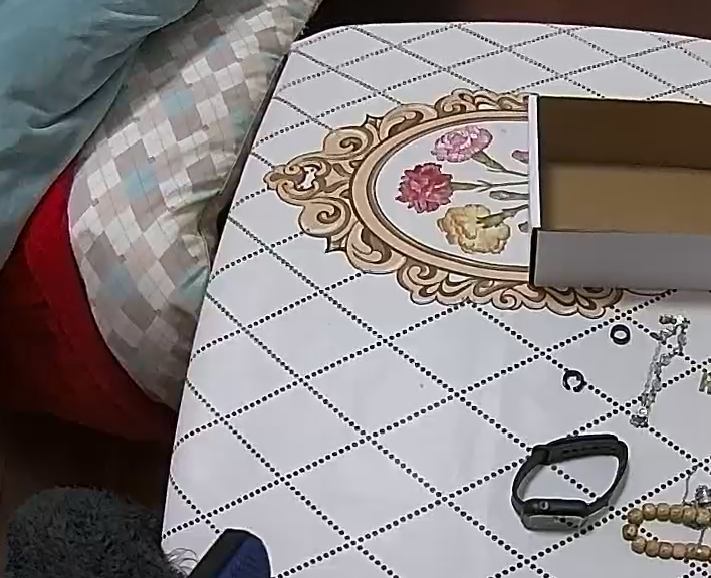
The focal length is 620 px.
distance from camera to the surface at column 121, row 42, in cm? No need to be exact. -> The depth is 51 cm.
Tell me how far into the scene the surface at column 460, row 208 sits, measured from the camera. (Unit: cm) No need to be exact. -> Close to 47 cm.
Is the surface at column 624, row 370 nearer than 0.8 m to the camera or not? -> yep
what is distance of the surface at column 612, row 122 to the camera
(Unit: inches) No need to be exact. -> Close to 17 in.
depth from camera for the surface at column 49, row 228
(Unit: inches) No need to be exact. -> Its depth is about 19 in.
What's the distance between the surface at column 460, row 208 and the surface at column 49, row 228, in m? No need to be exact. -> The distance is about 0.35 m.
